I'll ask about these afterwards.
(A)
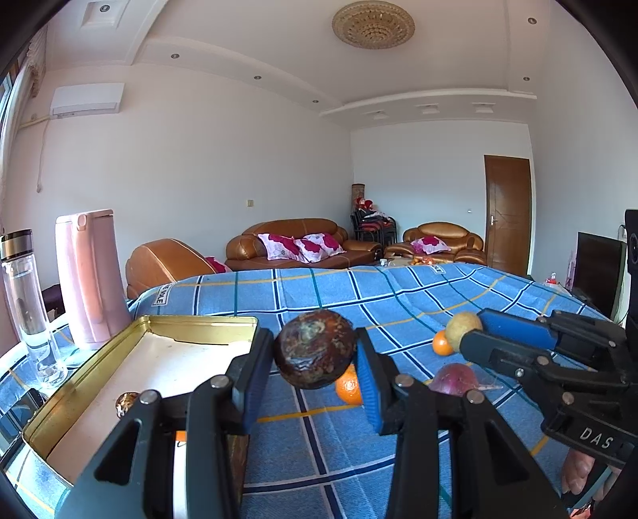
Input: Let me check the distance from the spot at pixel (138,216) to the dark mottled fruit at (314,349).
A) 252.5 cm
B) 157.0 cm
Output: A
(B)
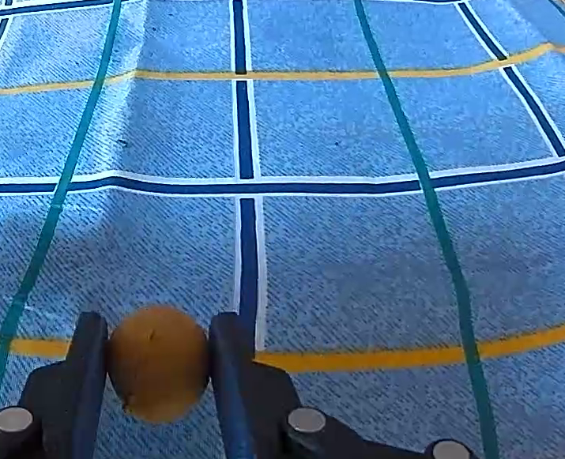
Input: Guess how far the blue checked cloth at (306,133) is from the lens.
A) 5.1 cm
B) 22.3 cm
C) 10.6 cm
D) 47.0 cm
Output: B
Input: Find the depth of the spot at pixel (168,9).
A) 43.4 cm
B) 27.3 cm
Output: B
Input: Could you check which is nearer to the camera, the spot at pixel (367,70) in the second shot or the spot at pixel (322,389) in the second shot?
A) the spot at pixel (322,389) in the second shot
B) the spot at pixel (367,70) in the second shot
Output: A
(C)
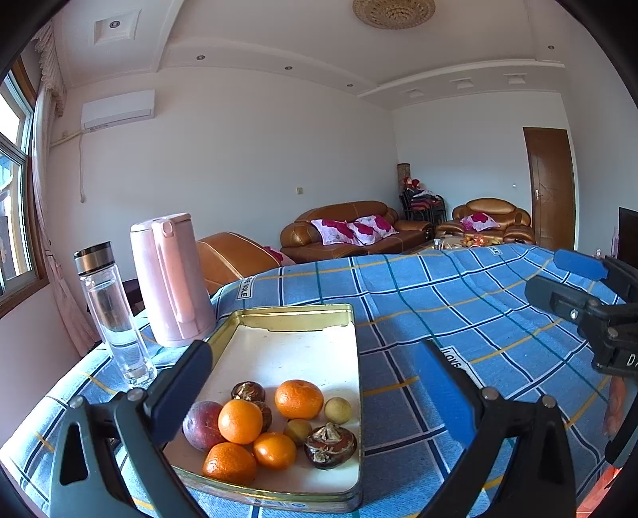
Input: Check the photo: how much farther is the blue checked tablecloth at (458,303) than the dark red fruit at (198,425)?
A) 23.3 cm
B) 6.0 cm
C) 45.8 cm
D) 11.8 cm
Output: A
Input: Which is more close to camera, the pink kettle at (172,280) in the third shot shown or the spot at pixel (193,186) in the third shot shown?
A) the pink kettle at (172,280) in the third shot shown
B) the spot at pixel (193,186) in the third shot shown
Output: A
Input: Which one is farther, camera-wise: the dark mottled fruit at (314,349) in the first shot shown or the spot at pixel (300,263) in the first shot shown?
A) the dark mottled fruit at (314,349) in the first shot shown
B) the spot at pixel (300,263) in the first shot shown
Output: B
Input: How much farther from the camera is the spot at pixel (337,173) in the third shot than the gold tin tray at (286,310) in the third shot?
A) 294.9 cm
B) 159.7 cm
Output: A
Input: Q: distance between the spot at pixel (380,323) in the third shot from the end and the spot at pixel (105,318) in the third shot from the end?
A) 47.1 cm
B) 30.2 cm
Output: A
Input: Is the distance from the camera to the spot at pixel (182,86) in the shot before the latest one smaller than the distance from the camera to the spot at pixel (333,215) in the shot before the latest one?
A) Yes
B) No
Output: B
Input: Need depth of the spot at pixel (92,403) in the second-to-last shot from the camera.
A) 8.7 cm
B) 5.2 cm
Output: A
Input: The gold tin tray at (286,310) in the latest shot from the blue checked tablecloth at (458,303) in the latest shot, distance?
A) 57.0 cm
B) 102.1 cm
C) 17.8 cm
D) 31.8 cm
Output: D
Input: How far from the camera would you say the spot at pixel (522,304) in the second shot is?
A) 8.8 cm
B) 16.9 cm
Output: B
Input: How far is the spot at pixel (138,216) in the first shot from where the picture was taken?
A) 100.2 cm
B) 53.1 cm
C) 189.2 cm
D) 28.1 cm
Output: C
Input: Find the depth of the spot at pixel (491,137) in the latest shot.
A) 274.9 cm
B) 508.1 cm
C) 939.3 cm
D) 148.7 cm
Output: A
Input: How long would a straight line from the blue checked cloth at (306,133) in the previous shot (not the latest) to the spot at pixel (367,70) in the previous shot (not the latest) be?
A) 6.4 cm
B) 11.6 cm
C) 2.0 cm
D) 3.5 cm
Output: A
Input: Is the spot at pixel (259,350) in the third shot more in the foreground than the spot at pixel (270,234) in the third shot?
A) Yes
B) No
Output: A
